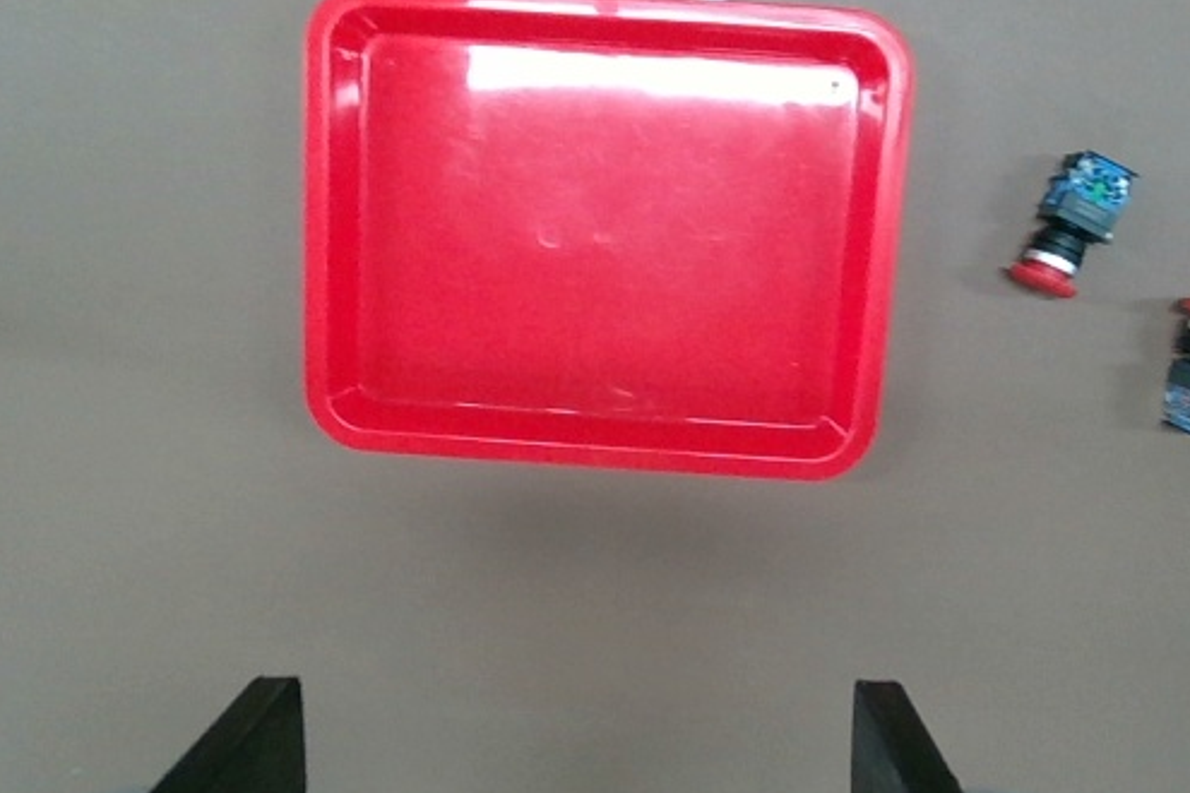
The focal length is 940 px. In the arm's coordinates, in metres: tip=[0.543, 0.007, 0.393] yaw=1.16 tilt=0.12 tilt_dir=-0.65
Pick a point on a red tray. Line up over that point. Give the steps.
Red tray: pixel (602, 217)
Going straight down, the gripper lands at: (641, 319)
Error right in the image: about -0.022 m
Error up in the image: about 0.061 m
Image right, in the arm's axes = (cos(yaw), sin(yaw)) = (cos(1.16), sin(1.16)) = (0.399, 0.917)
Image up, in the arm's axes = (-sin(yaw), cos(yaw)) = (-0.917, 0.399)
Move = error right * image right + error up * image up = -0.022 * (0.399, 0.917) + 0.061 * (-0.917, 0.399) = (-0.065, 0.004) m
Target = tip + move = (0.543, 0.007) + (-0.065, 0.004) = (0.478, 0.011) m
Distance to move = sqrt((-0.065)^2 + 0.004^2) = 0.065 m
Already lined up (within 0.02 m)? 0.065 >= 0.02, so no
